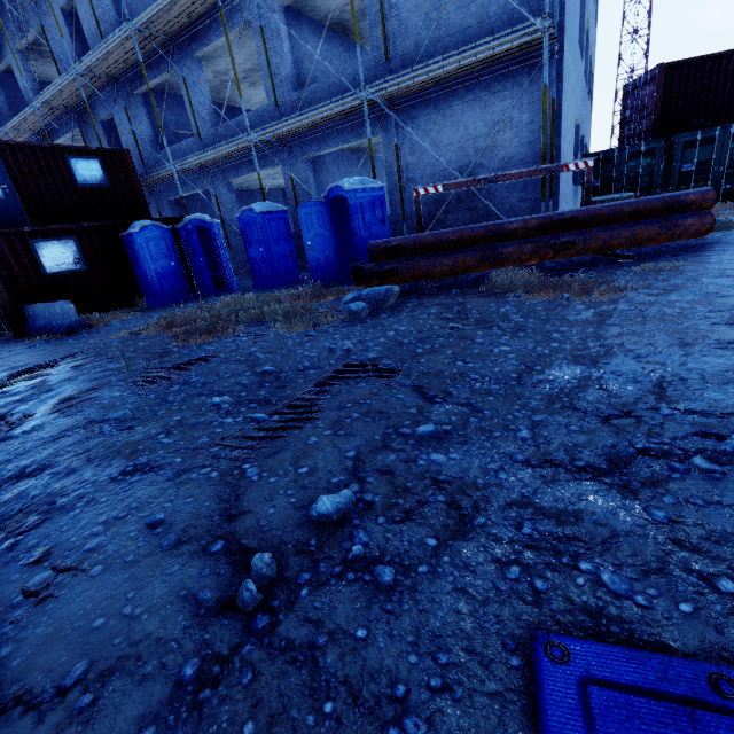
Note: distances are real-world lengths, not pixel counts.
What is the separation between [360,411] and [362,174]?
15681mm

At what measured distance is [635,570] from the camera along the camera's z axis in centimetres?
137

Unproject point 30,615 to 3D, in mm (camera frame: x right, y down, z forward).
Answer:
(-1490, 1099, 1625)

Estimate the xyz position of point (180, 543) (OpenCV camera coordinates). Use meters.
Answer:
(-0.94, 0.89, 1.85)

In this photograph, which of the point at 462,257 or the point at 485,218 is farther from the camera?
the point at 485,218

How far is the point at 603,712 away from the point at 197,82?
58.6 feet

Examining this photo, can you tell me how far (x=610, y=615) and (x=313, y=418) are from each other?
6.95 feet

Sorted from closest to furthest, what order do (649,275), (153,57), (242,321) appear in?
(649,275) → (242,321) → (153,57)

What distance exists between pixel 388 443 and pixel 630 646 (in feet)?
4.86

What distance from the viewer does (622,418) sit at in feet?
7.57

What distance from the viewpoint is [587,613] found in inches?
49.6

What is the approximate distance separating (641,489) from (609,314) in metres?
3.06

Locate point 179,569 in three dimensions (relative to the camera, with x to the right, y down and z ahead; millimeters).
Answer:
(-868, 937, 1699)

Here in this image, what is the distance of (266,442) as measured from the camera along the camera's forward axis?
2.69 meters

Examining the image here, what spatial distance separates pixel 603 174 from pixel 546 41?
29.9 feet

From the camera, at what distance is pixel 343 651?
4.14 ft

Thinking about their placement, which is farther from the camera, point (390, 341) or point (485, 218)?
point (485, 218)

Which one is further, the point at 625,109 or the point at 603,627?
the point at 625,109

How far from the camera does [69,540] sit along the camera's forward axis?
6.66 ft

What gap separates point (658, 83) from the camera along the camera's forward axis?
13672 millimetres

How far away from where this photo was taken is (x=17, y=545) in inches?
81.0

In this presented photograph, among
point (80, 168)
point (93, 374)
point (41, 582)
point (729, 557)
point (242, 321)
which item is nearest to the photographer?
point (729, 557)

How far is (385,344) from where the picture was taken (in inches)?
173
